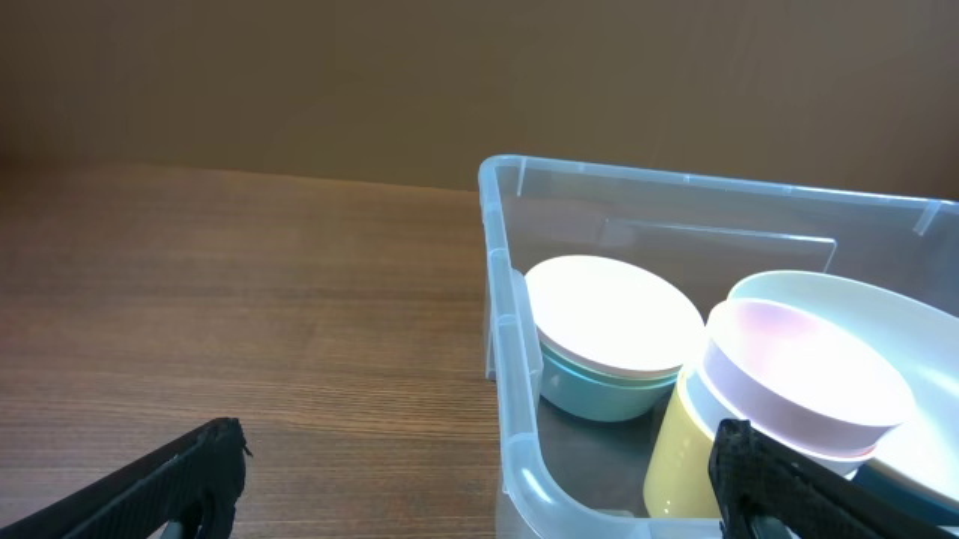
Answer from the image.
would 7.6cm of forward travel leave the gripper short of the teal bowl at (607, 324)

yes

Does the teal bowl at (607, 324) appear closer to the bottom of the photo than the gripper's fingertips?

no

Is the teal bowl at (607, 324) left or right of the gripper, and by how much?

7.8cm right

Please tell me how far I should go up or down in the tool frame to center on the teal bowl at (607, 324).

8.8cm down

